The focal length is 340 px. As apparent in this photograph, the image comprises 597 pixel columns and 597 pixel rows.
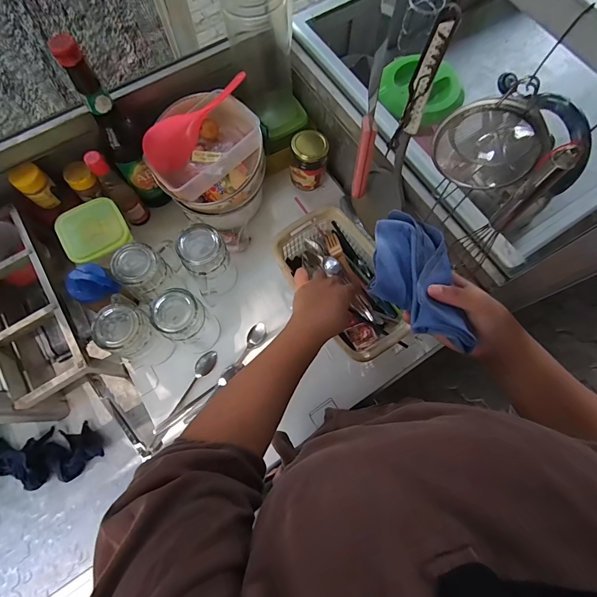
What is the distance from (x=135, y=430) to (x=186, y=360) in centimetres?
13.2

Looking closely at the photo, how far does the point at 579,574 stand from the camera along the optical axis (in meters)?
0.159

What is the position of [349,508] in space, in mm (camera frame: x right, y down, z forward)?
(31, 126, 207)

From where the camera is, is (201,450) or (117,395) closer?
(201,450)

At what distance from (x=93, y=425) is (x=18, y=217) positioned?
0.345 m

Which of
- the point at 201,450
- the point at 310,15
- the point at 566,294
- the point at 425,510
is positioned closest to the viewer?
the point at 425,510

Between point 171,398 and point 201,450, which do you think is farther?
point 171,398

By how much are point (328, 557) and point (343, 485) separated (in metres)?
0.045

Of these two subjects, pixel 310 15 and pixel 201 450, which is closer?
pixel 201 450

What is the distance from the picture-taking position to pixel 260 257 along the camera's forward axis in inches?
26.38

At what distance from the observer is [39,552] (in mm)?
498

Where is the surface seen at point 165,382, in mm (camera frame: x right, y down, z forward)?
(-218, 138, 568)

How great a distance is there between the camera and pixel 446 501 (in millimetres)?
200

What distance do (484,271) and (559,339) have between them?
1280 millimetres

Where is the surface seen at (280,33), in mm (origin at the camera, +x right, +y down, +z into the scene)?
(-26, -388, 504)

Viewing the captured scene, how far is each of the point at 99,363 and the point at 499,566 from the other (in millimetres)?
512

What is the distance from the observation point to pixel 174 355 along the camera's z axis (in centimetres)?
57.7

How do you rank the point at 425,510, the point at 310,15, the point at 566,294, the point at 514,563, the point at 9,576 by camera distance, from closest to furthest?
the point at 514,563 < the point at 425,510 < the point at 9,576 < the point at 310,15 < the point at 566,294

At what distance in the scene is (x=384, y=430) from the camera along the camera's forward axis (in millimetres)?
275

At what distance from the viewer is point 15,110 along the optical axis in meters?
0.536

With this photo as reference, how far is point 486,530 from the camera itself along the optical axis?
0.603ft

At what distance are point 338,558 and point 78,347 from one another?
44.4 centimetres

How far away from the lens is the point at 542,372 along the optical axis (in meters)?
0.369
